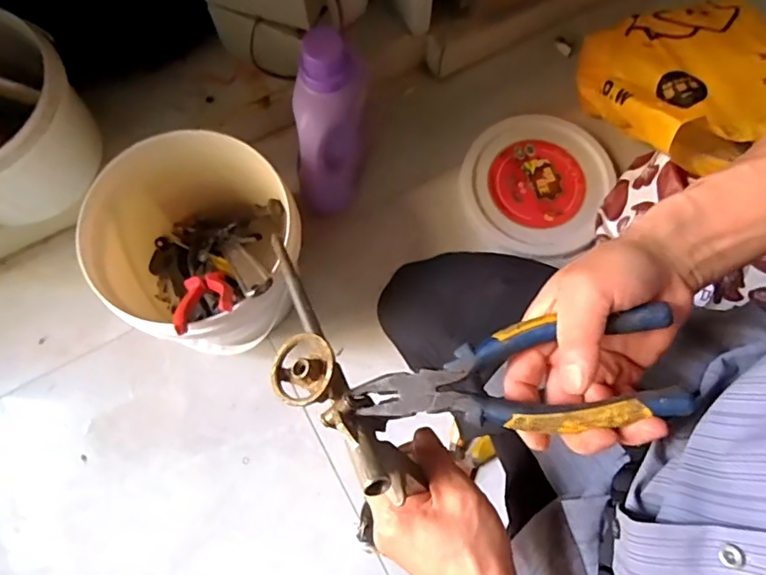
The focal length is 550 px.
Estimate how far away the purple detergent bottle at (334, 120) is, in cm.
65.7
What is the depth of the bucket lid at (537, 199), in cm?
77.1
